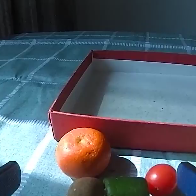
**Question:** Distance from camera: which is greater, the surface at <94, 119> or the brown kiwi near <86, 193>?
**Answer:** surface at <94, 119>

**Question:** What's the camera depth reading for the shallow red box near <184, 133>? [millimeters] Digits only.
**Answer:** 192

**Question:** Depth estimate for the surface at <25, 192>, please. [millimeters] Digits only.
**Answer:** 171

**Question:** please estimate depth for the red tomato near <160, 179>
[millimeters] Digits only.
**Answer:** 158

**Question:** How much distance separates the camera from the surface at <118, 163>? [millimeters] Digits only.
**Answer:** 201

